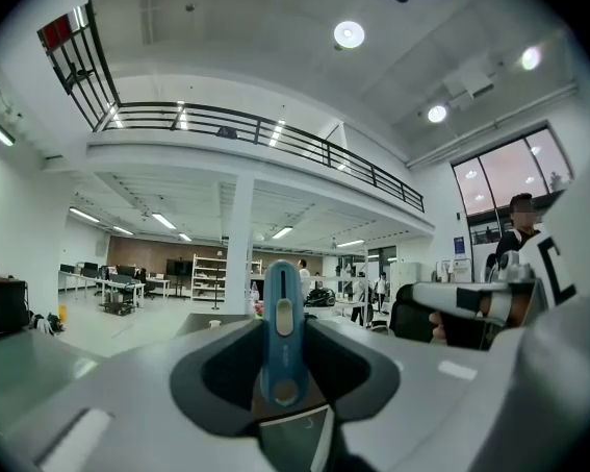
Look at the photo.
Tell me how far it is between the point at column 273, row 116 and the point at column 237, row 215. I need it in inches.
About 174.2 in.
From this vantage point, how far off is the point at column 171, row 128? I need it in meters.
About 1.650 m.
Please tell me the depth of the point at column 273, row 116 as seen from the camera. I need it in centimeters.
About 432.0 cm.
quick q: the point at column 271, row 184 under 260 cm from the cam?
Yes.
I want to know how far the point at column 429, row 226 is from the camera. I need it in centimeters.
About 396.3 cm.
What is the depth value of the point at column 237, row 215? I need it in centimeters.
About 167.0 cm.
